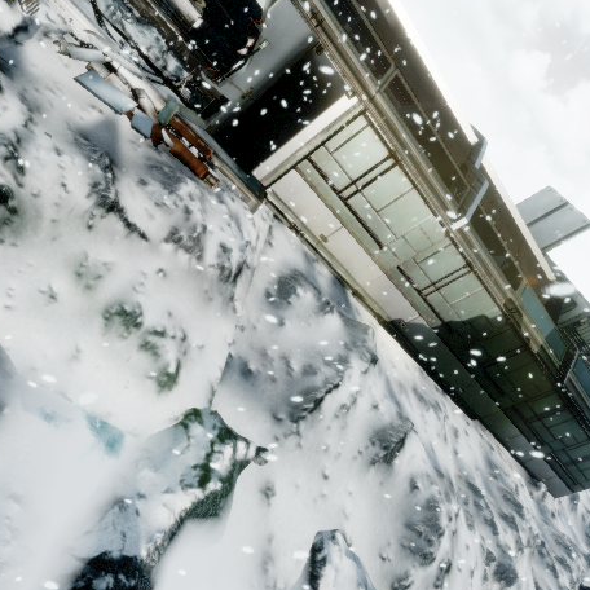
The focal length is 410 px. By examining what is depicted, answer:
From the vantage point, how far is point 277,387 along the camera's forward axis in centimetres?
692

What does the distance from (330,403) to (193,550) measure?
3.25 metres

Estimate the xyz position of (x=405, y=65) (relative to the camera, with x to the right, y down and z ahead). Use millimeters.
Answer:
(2623, -5445, 9548)

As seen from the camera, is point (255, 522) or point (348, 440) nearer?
point (255, 522)

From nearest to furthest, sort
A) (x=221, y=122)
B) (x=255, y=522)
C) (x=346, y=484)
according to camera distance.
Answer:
(x=255, y=522) → (x=346, y=484) → (x=221, y=122)

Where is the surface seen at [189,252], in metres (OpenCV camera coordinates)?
(-1.54, -0.63, 6.05)

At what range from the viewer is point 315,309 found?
328 inches

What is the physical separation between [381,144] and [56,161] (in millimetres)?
6033

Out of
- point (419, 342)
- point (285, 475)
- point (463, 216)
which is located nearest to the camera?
point (285, 475)

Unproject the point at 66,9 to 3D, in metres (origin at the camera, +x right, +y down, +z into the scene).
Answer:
(-3.64, -4.56, 6.41)

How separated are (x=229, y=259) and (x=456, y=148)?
300 inches

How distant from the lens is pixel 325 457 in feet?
23.2

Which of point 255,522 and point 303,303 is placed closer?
point 255,522

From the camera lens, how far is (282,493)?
6226 mm

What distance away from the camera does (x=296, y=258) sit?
929cm

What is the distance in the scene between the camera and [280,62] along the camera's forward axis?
24.2 feet

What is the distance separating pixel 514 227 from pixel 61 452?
1297 cm

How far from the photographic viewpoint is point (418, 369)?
12470 millimetres

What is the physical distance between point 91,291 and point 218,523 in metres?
3.24

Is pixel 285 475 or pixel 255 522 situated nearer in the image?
pixel 255 522

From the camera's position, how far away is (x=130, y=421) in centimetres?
500

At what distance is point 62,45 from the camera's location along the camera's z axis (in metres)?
5.84

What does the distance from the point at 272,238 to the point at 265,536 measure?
5511 mm
